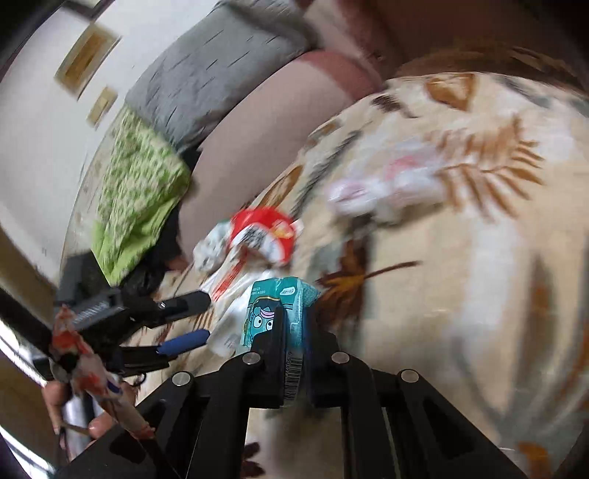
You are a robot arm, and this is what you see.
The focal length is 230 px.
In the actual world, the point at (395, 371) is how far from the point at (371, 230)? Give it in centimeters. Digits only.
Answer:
11.1
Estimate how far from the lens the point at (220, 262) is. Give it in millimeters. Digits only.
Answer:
337
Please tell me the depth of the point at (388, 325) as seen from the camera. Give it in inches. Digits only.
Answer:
4.6
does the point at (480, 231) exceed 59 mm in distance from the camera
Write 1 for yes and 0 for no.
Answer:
1
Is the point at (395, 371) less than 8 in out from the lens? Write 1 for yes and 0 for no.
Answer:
1
